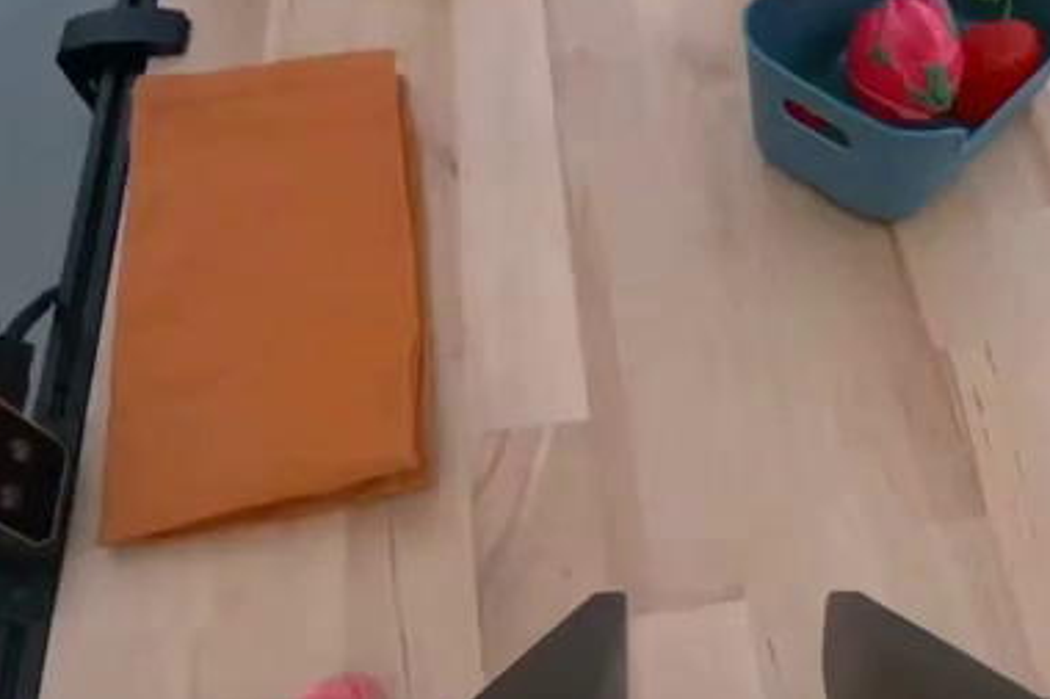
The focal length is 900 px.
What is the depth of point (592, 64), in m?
0.432
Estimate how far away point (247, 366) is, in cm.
33.9
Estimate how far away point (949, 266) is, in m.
0.374
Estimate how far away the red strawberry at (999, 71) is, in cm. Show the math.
Actual size ≈ 4.2 cm
Edge pixels: (994, 114), (1006, 21)
Size in the image = √((1006 − 994)² + (114 − 21)²) = 94 px
Depth = focal length × actual size ÷ size in the image = 900 × 4.2 ÷ 94 = 40.2 cm
